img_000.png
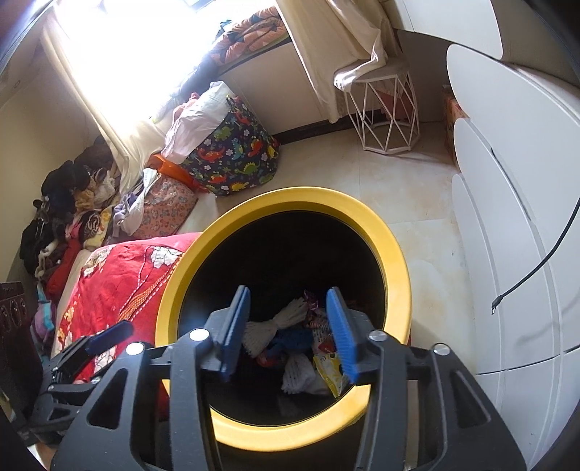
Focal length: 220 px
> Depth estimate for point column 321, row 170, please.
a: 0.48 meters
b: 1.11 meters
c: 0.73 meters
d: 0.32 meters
b
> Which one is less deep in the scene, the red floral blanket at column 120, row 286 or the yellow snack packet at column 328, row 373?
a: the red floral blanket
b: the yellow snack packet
b
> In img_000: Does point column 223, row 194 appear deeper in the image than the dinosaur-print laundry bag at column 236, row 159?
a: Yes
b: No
a
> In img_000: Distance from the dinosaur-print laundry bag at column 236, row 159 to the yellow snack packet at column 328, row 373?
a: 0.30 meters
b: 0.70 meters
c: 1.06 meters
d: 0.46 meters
c
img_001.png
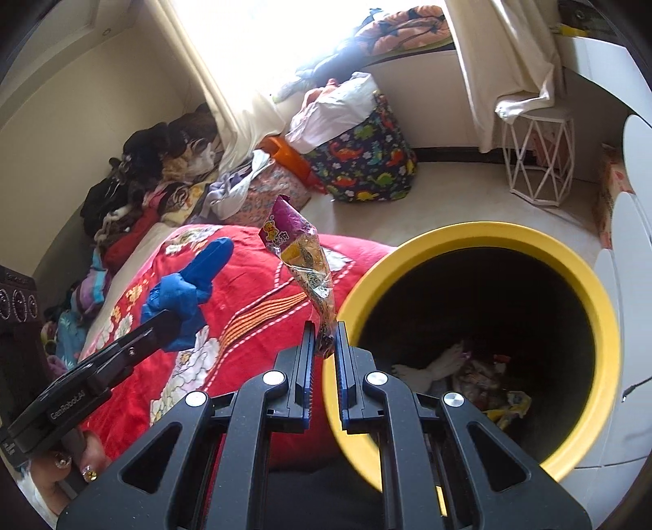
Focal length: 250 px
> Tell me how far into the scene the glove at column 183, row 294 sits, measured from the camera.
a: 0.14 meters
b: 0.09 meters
a
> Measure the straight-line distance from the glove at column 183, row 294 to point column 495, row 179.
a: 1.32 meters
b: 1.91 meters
a
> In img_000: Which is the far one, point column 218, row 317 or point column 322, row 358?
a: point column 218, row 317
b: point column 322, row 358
b
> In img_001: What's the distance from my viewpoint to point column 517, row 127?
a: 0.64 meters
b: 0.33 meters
a
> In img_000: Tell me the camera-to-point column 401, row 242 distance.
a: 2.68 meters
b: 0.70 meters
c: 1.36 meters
b
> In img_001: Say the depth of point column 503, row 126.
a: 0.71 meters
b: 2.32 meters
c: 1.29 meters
a
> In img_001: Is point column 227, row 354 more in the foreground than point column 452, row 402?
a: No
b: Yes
a
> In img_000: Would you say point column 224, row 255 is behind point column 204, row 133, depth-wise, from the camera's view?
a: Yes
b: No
b
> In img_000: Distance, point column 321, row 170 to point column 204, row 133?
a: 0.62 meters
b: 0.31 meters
a
